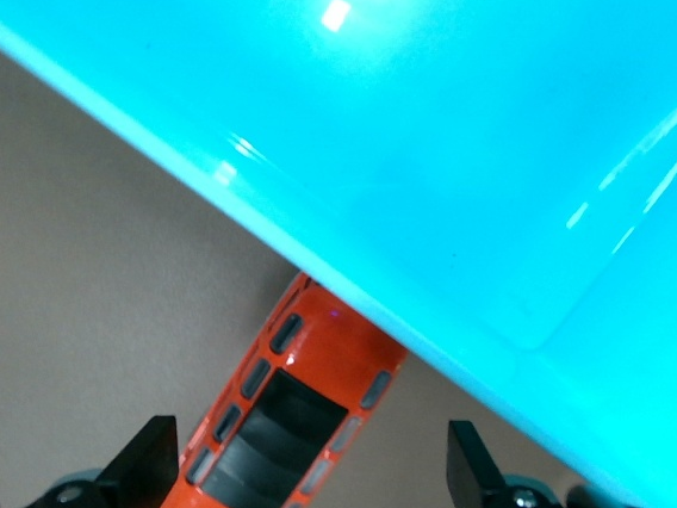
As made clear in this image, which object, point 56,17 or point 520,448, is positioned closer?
point 56,17

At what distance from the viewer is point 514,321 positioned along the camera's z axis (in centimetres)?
19.7

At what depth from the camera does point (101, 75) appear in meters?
0.16

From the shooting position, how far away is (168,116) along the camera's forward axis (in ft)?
0.58

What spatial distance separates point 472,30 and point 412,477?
0.639 ft

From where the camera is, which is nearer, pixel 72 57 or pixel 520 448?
pixel 72 57

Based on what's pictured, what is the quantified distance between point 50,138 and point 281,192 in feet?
0.33

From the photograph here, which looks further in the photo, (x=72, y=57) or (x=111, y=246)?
(x=111, y=246)

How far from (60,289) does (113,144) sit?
0.07 m

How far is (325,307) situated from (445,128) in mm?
93

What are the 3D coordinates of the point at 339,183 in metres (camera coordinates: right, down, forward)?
(0.000, -0.029, 0.191)

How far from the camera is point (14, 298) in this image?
0.20 meters

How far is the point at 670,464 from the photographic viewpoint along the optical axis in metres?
0.12

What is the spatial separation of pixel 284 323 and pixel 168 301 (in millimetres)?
73

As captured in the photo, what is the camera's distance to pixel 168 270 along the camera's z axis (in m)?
0.20

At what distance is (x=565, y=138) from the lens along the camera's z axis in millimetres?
191

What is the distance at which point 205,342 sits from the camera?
0.662 feet

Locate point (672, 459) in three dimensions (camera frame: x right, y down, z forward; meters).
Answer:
(0.088, 0.054, 0.118)

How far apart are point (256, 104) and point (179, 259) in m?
0.07

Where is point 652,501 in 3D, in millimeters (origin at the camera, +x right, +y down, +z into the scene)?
(76, 60, 109)

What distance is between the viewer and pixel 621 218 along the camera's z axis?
194 millimetres
